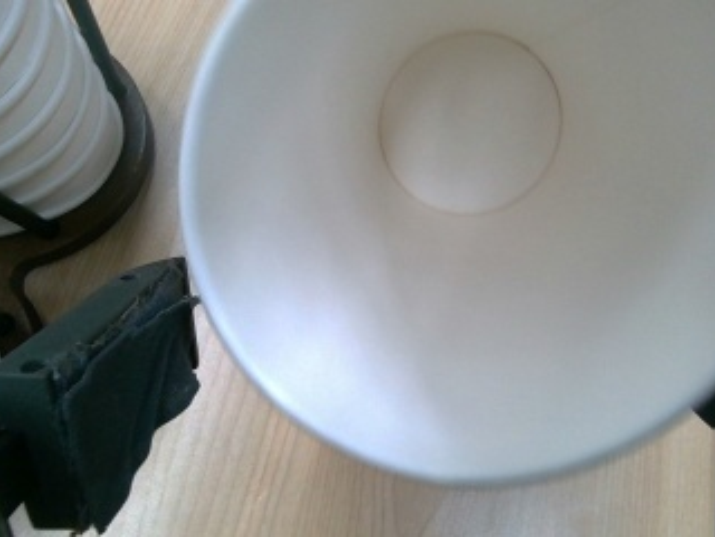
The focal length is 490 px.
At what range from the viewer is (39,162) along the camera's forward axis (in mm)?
162

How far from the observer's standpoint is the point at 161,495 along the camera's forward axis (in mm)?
178

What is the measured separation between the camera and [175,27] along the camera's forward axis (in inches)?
9.16

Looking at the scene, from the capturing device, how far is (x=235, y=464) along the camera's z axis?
7.22 inches

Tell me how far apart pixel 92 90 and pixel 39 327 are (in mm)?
90

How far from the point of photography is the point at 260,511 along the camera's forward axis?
0.180 meters

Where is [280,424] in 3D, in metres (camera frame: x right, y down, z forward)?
(-0.030, 0.060, 0.189)

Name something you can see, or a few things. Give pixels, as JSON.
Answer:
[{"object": "cup", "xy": [461, 222]}]

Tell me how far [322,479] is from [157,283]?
0.130 metres

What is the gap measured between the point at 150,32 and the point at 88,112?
0.079 meters

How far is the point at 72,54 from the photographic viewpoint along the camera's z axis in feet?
0.526

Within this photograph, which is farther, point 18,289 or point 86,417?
point 18,289

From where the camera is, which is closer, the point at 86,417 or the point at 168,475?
the point at 86,417

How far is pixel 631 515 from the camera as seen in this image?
19.3 centimetres

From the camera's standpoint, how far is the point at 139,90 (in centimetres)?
21.2

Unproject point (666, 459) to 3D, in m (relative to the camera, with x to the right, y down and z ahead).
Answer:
(0.132, 0.082, 0.200)

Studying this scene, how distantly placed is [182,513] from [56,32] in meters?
0.165
